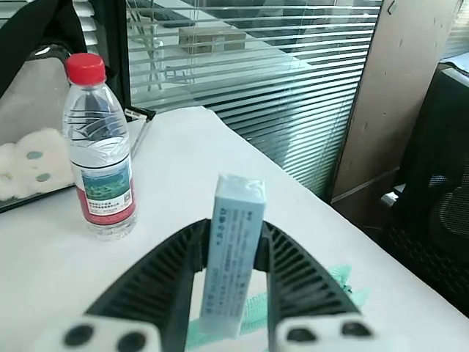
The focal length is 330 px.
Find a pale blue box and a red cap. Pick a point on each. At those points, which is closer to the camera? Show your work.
Pale blue box: at (236, 212), depth ≈ 12.3 cm
Red cap: at (86, 70), depth ≈ 29.1 cm
Compare the depths: 12.3 < 29.1
Closer to the camera: pale blue box
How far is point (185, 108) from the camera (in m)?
0.71
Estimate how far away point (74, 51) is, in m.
0.42
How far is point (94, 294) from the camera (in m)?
0.36
